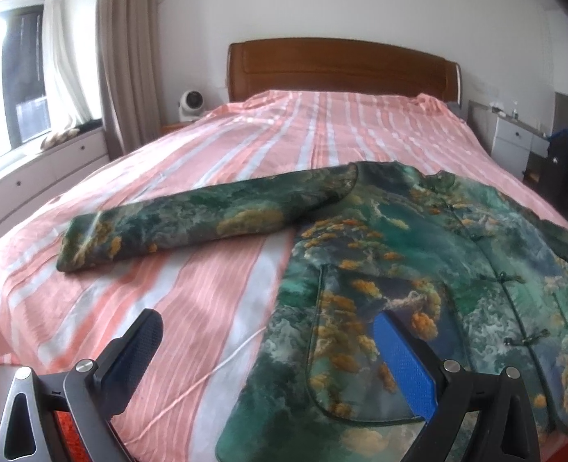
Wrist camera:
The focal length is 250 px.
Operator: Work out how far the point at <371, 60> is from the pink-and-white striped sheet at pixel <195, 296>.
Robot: ~1913 millimetres.
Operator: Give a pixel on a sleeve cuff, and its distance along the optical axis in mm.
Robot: <80, 247>, 255 millimetres
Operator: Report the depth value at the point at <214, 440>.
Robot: ~123 millimetres.
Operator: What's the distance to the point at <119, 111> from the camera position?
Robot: ~1461 millimetres.
